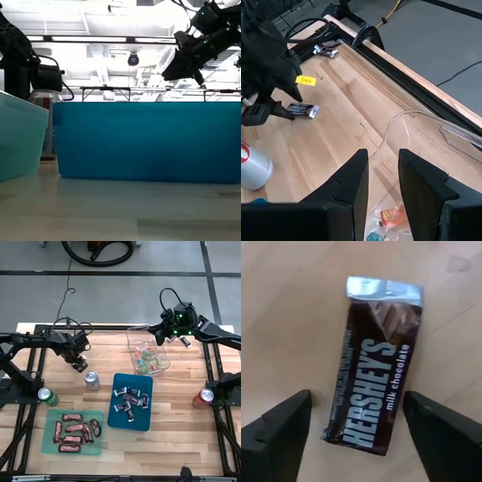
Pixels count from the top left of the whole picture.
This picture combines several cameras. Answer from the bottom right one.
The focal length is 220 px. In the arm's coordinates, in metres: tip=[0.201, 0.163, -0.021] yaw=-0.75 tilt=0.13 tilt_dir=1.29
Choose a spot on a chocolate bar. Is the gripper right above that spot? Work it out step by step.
Chocolate bar: pixel (374, 394)
Spot straight below the gripper: (362, 401)
Gap right in the image ≈ 0.005 m
Gap up in the image ≈ 0.009 m
Image right, in the arm's axes = (cos(yaw), sin(yaw)) = (cos(-0.75), sin(-0.75)) = (0.732, -0.682)
Image up, in the arm's axes = (-sin(yaw), cos(yaw)) = (0.682, 0.732)
Move = gap right × image right + gap up × image up = 0.005 × (0.732, -0.682) + 0.009 × (0.682, 0.732) = (0.010, 0.003) m
Target = tip + move = (0.201, 0.163) + (0.010, 0.003) = (0.211, 0.166) m
Length of the move = √(0.010² + 0.003²) = 0.010 m
Lined up (within 0.02 m)? 0.010 < 0.02, so yes
